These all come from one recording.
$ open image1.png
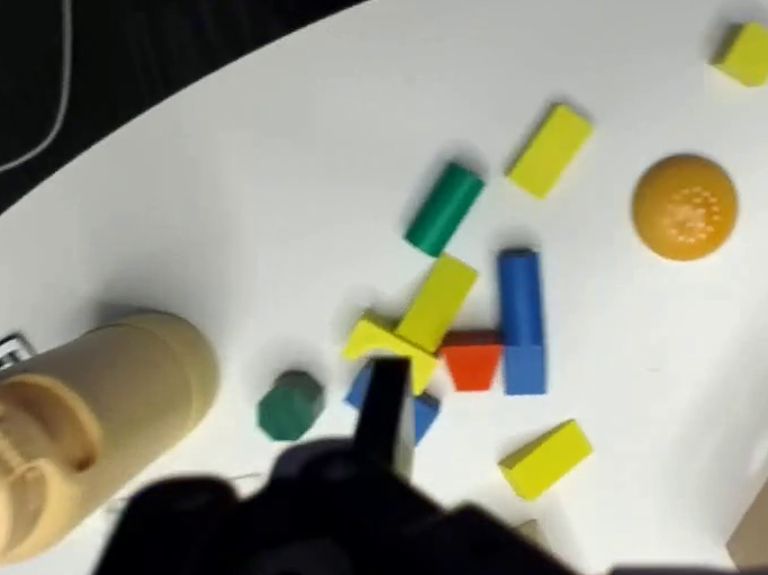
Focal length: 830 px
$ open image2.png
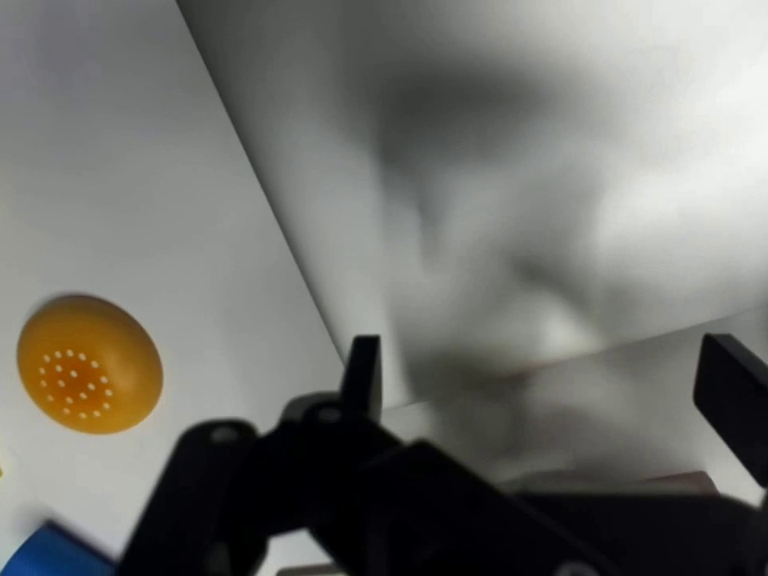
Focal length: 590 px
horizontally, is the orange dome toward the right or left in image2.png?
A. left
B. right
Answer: A.
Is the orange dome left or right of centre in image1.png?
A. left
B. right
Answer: B.
